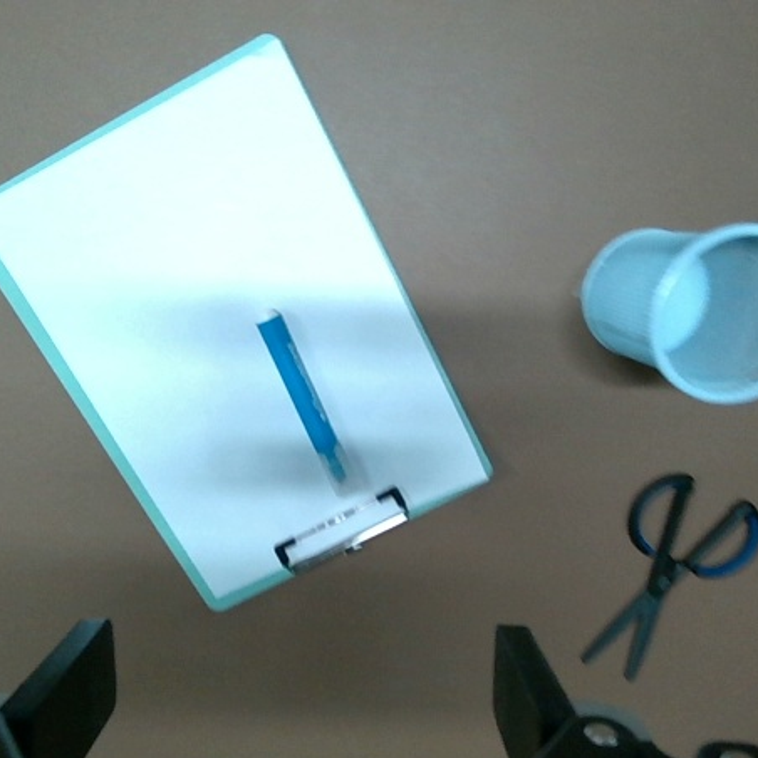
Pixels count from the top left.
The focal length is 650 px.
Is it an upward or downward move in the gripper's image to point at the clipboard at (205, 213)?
Up.
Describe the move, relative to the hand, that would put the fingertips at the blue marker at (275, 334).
Left: 3.4 centimeters, up: 7.5 centimeters, forward: 24.9 centimeters.
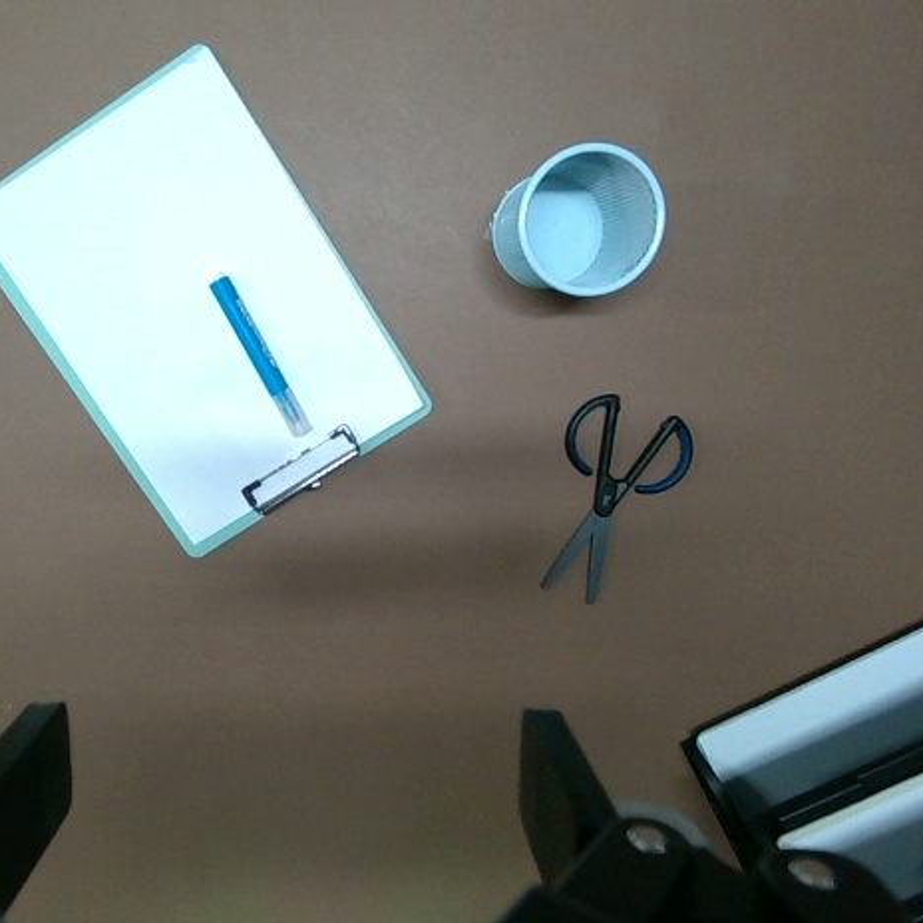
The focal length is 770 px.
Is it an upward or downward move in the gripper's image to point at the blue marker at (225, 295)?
Up.
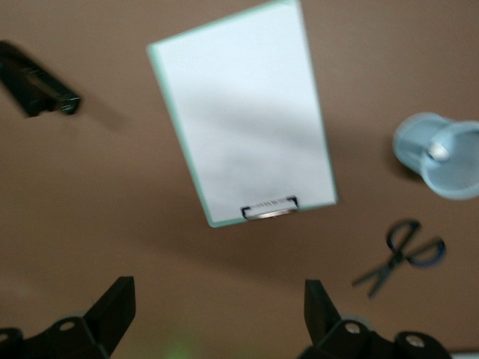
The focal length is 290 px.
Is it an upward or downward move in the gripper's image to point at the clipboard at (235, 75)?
Up.
